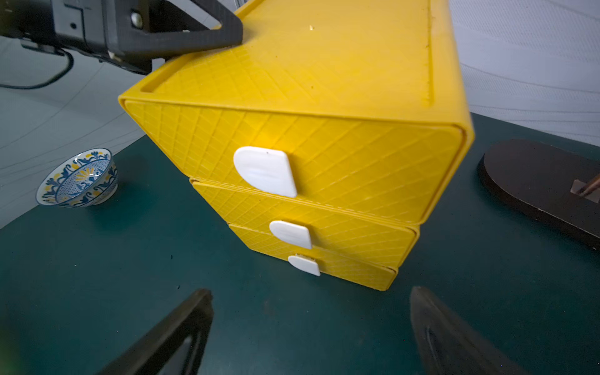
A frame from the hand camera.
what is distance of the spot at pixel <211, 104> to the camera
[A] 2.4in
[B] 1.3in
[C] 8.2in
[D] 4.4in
D
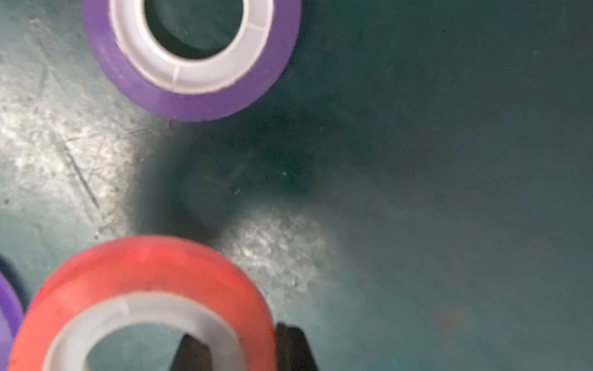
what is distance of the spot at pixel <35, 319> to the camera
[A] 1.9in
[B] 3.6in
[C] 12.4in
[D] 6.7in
B
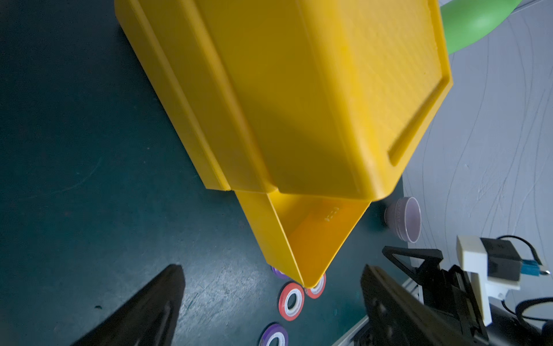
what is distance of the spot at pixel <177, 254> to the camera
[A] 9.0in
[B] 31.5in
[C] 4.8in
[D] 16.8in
A
